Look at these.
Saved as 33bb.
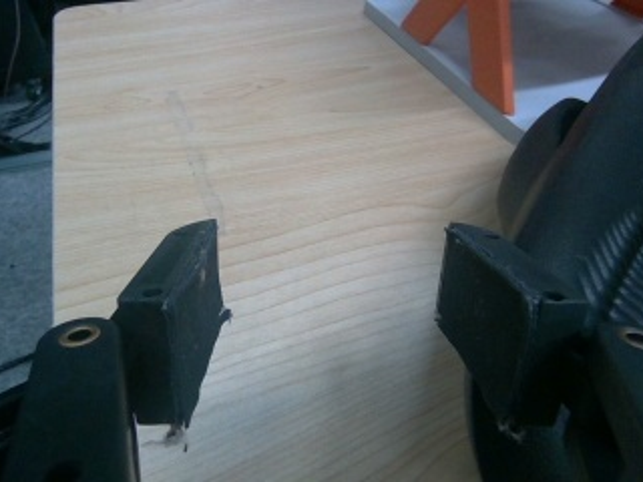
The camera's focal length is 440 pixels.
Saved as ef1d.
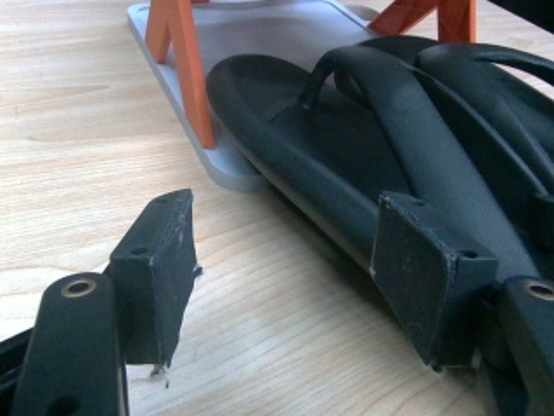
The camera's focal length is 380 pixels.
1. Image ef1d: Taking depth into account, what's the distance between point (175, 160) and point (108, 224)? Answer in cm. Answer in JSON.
{"value_cm": 6.3}
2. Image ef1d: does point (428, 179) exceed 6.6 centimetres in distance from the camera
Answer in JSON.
{"value": true}
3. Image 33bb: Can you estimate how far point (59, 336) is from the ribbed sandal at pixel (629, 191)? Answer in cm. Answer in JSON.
{"value_cm": 17.4}
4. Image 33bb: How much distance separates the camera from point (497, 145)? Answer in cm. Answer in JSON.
{"value_cm": 29.1}
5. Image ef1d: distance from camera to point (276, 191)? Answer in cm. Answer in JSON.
{"value_cm": 23.1}
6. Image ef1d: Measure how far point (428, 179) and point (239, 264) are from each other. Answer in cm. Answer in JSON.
{"value_cm": 9.7}
